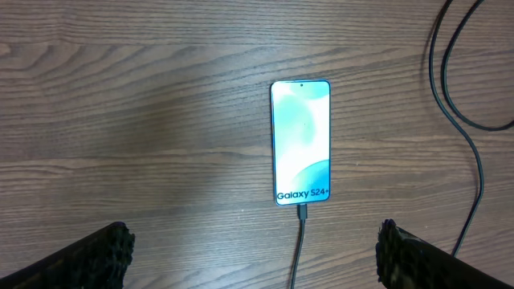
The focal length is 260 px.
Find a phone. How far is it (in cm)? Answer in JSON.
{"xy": [300, 96], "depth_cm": 31.9}
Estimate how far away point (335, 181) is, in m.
0.358
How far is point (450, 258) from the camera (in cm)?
6.8
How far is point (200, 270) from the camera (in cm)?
34.5
